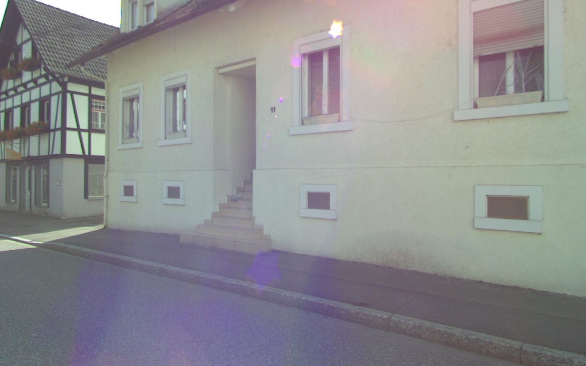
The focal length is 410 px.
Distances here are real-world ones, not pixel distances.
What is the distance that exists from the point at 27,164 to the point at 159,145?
1007cm

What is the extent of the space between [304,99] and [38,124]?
12623 mm

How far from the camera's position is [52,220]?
15.0 meters

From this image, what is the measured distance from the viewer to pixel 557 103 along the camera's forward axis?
5.58 m

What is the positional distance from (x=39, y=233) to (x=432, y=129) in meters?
11.7

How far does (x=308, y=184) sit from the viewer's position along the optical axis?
778cm

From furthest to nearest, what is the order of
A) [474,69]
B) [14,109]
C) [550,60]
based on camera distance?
[14,109], [474,69], [550,60]

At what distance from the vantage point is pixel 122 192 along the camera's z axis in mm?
11606

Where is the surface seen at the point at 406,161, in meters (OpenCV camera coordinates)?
(1.79, -0.33, 6.75)

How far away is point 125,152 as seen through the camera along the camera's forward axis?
11556mm

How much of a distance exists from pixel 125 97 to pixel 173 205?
3.84 metres

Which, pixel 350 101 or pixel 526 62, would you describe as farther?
pixel 350 101

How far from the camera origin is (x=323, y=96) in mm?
7839

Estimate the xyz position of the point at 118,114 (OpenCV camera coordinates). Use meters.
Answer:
(-5.25, -2.00, 11.81)

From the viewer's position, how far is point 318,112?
8.49 m

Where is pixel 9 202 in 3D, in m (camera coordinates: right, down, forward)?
(-13.63, 0.92, 18.45)

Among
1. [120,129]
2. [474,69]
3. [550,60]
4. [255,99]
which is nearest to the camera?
[550,60]

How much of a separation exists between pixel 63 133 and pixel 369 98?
12515mm

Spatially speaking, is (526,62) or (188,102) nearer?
(526,62)

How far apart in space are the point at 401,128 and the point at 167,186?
242 inches

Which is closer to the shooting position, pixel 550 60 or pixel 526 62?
pixel 550 60

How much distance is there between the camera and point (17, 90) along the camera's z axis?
17483 mm

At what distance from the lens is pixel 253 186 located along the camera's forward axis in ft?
32.8
